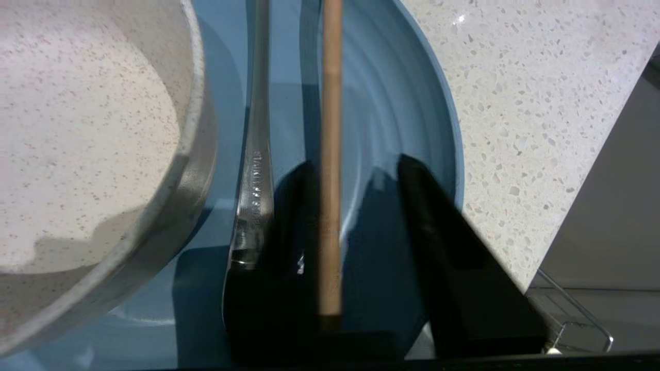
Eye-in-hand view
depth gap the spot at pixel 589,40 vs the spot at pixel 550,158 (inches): 1.0
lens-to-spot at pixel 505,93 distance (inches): 6.6
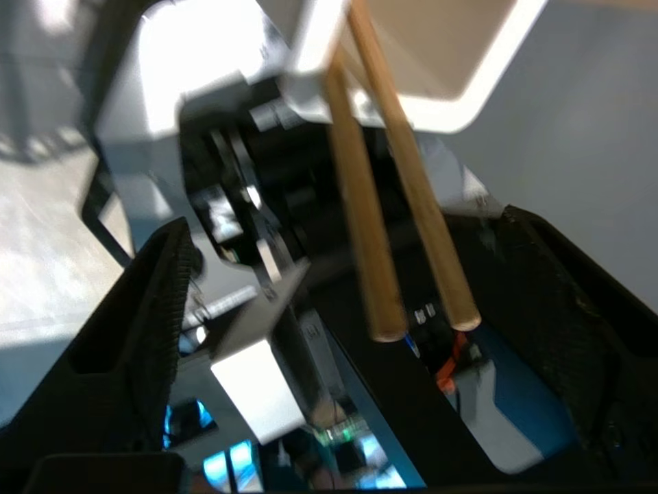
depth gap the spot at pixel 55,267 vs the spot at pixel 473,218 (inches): 16.9
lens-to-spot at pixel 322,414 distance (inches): 18.2
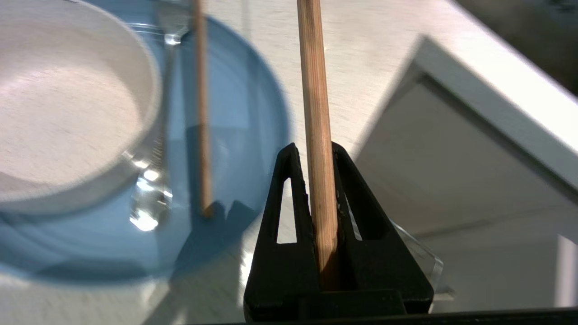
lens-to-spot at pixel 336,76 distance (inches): 10.5
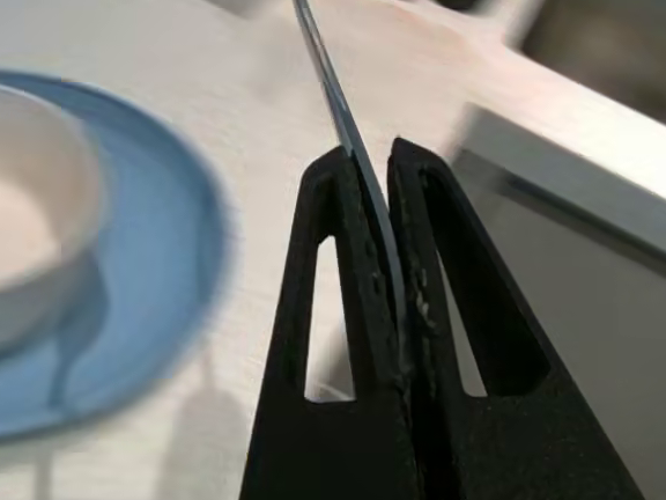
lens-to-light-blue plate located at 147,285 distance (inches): 12.4
